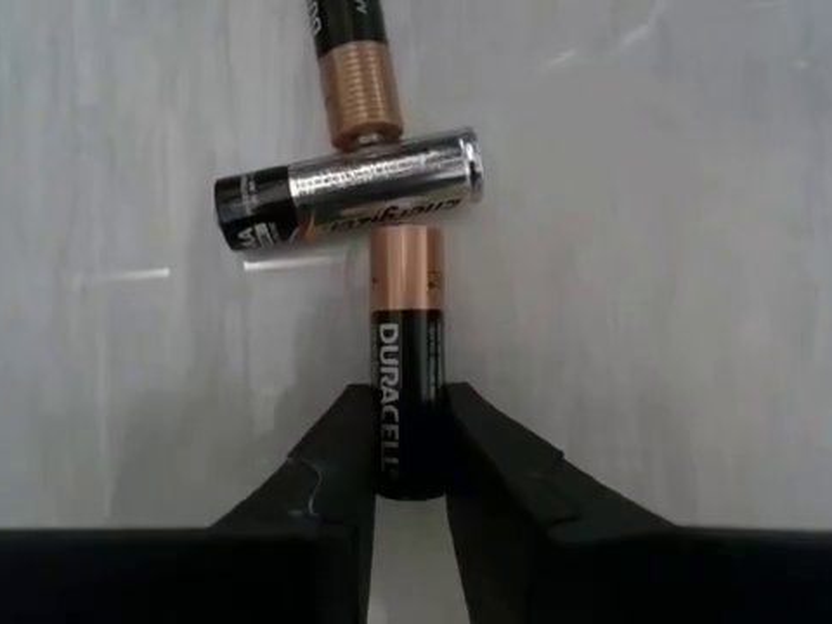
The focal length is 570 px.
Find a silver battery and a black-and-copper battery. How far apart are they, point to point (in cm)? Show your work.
Silver battery: pixel (347, 188), depth ≈ 9.9 cm
Black-and-copper battery: pixel (406, 330), depth ≈ 9.7 cm
Gap in the image plane ≈ 2.7 cm
Depth gap = 9.9 − 9.7 = 0.2 cm
Straight-line distance = √(gap in the image plane² + depth gap²) = √(2.7² + 0.2²) = 2.7 cm
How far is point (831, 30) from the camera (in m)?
0.106
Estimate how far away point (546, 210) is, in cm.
10.8
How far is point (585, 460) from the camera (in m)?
0.106
